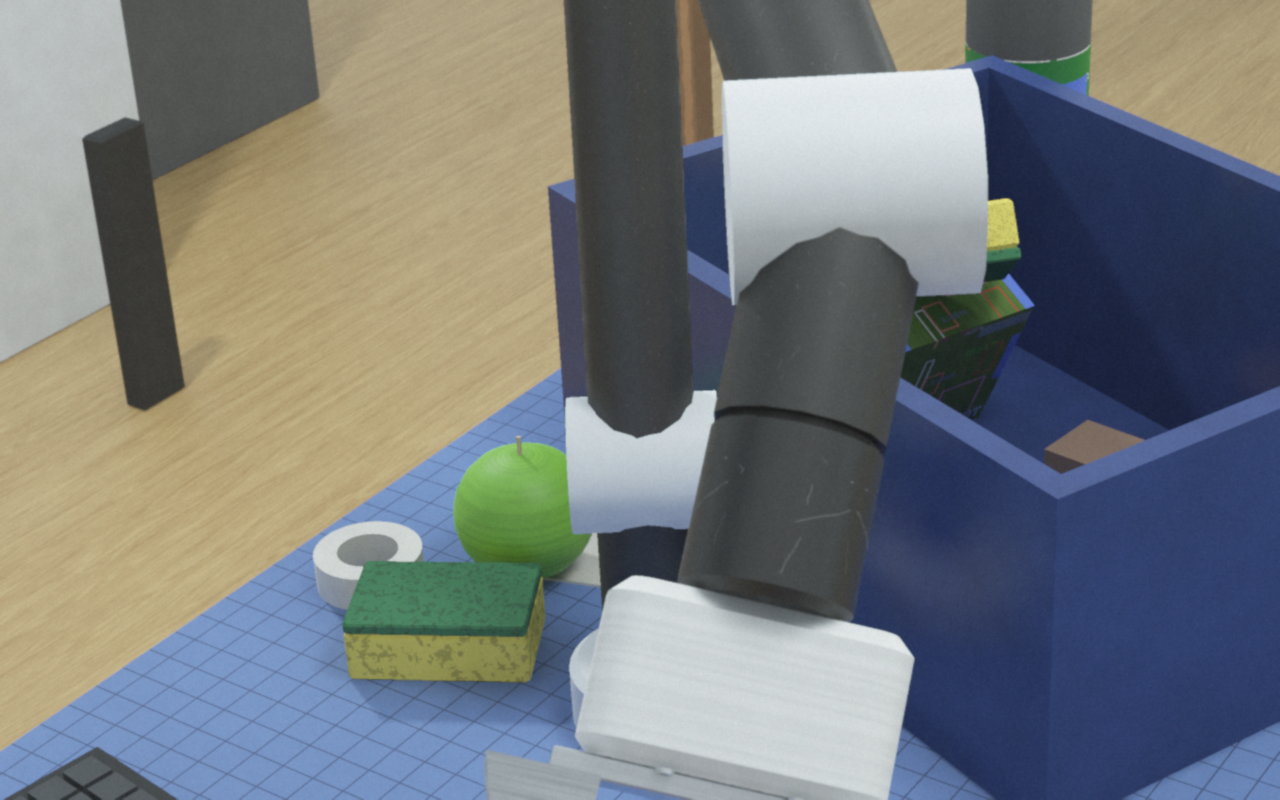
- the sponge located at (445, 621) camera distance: 116 cm
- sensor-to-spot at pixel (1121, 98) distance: 371 cm
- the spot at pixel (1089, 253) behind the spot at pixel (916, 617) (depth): 28 cm
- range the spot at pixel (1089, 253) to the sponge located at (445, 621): 44 cm
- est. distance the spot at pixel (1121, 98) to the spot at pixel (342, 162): 119 cm
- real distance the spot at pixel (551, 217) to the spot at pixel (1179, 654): 41 cm
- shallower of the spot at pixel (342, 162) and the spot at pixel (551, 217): the spot at pixel (551, 217)
